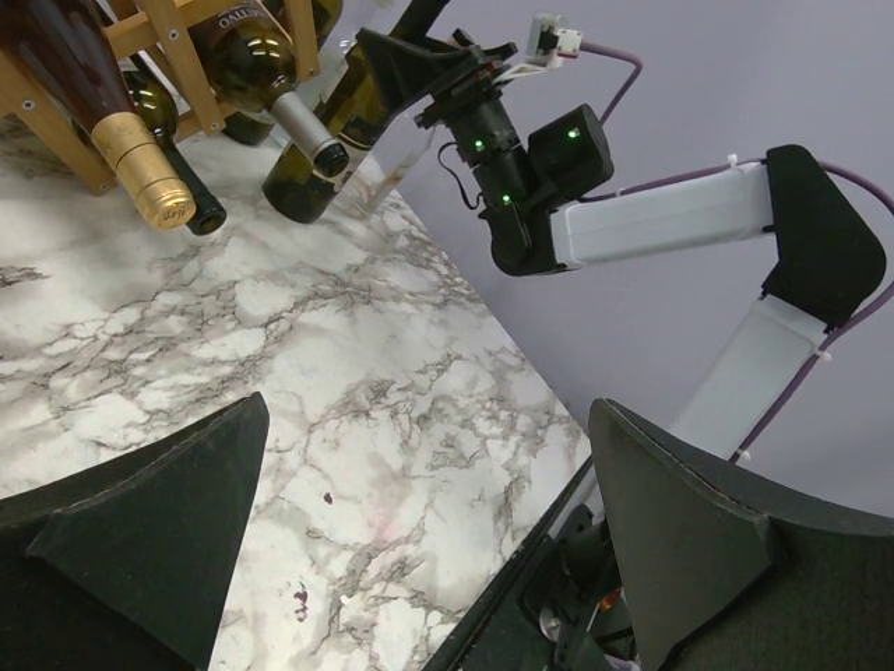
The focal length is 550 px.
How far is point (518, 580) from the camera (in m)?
0.509
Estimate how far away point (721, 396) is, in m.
0.444
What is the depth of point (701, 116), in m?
0.691
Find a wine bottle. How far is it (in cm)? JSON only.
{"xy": [246, 55], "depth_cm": 42.6}
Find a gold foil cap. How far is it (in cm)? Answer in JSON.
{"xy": [162, 199], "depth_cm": 30.4}
